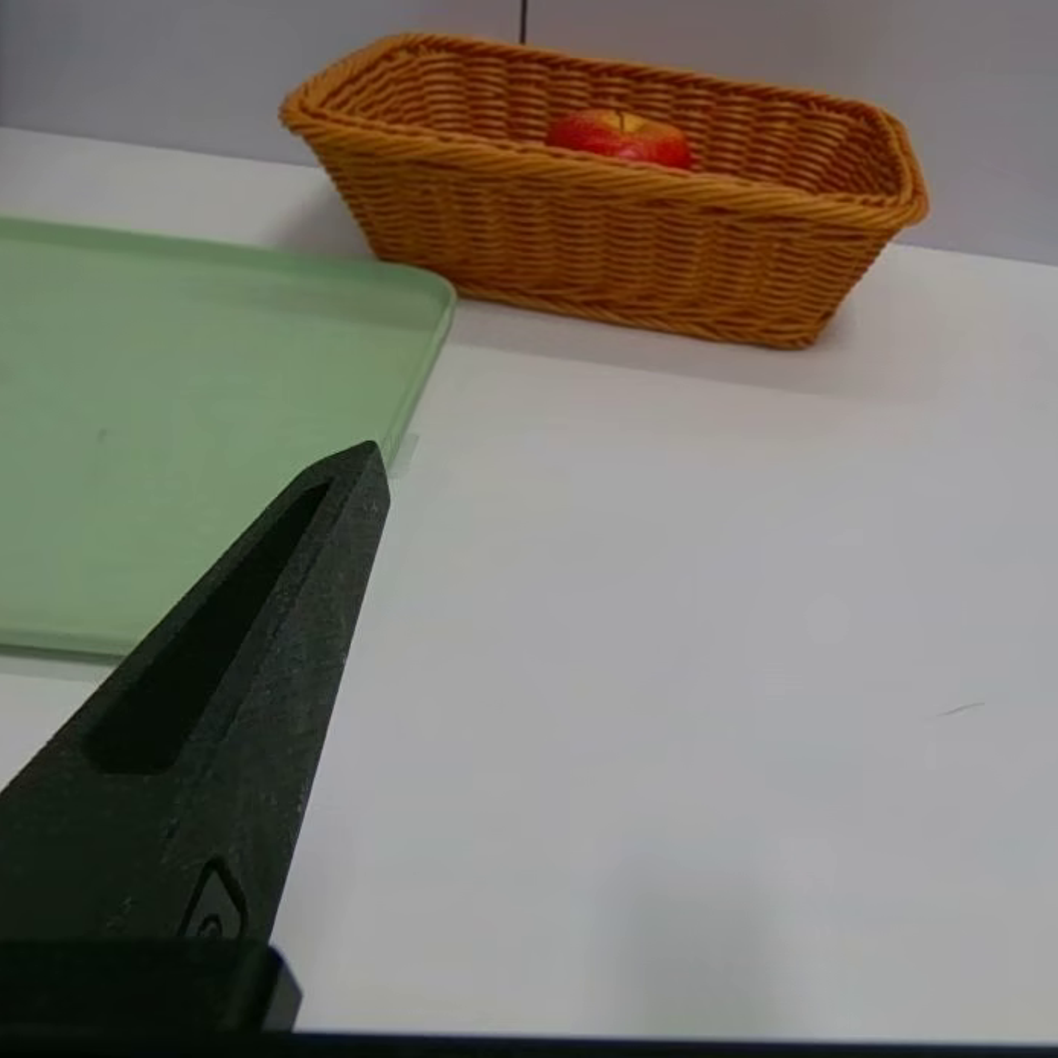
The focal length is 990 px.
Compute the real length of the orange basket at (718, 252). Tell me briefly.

close to 255 mm

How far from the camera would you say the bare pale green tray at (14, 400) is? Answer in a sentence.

It's roughly 370 mm from the lens.

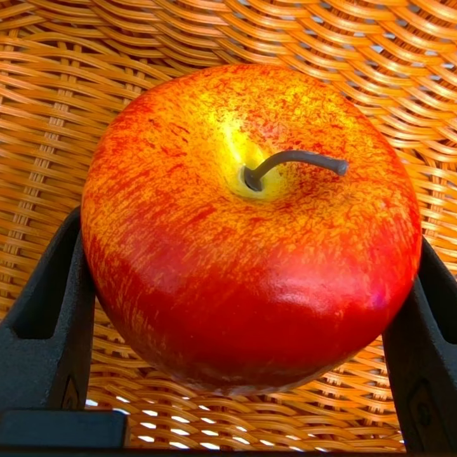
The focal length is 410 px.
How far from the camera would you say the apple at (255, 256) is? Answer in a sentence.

It's roughly 72 mm from the lens.

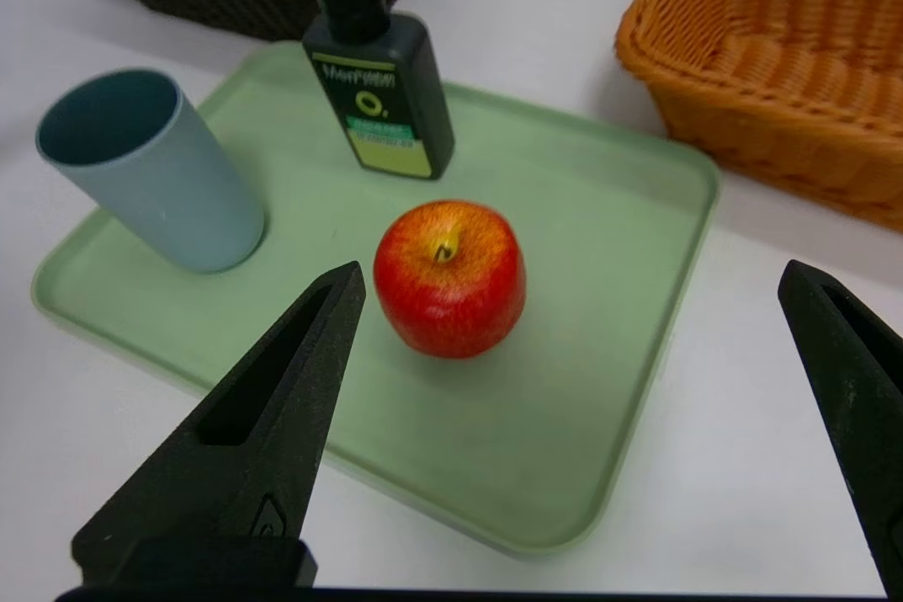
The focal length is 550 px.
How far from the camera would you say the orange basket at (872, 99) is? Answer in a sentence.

It's roughly 371 mm from the lens.

